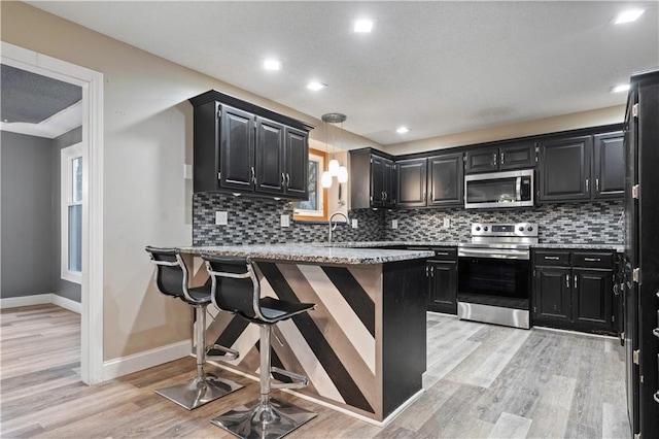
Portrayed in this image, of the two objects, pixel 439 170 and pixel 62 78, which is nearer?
pixel 62 78

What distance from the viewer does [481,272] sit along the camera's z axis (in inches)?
176

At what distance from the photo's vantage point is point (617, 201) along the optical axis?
4191 millimetres

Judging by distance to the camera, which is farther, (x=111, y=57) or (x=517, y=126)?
(x=517, y=126)

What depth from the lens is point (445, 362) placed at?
3059 mm

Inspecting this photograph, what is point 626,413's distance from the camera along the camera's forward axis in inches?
85.0

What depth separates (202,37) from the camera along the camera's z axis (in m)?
2.74

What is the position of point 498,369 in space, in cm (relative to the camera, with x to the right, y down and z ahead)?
(135, 120, 291)

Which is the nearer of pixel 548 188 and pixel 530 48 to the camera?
pixel 530 48

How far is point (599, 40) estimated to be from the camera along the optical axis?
9.06 ft

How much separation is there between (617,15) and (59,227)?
6.79 meters

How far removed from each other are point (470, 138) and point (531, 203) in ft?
4.45

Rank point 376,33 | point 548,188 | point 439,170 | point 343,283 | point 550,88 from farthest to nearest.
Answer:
1. point 439,170
2. point 548,188
3. point 550,88
4. point 376,33
5. point 343,283

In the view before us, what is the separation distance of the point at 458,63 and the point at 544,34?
2.14 ft

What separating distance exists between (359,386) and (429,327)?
7.42ft

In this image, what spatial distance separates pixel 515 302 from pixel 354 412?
2.86 m

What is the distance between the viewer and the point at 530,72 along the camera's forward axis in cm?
331

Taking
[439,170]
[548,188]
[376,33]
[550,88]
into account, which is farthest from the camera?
[439,170]

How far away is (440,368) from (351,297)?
127 centimetres

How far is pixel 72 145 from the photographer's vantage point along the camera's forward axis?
5.03 m

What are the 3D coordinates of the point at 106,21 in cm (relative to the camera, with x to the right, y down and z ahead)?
(-156, -138, 254)

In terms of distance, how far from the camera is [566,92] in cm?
377

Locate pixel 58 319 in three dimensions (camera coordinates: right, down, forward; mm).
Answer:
(-3314, 1226, 4438)
